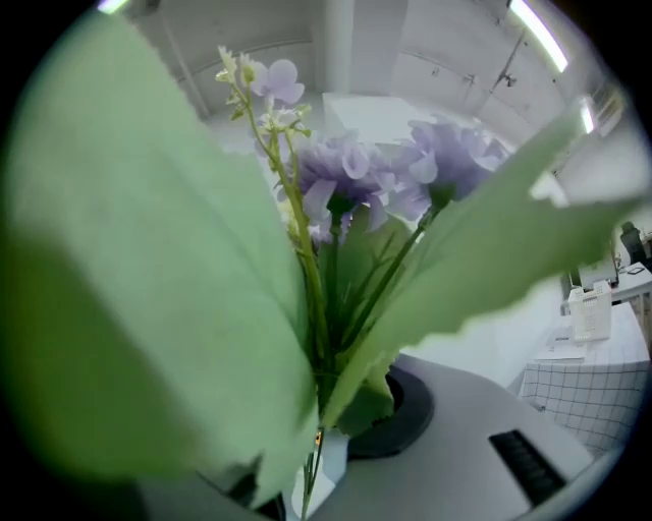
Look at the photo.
Range to the spot at (387, 128)? Report lengths in inches. Number only.
Answer:
15.3
Could you check if the spot at (386, 132) is closer to the camera than 32 inches?
Answer:
Yes.
What's the z-distance of the spot at (372, 128) from the camera? Report lengths in inches. Number only.
Answer:
15.4
Judging from the image, how far is the spot at (372, 128) from the spot at (387, 128)? Report lengths in inches. Number only.
Answer:
2.2
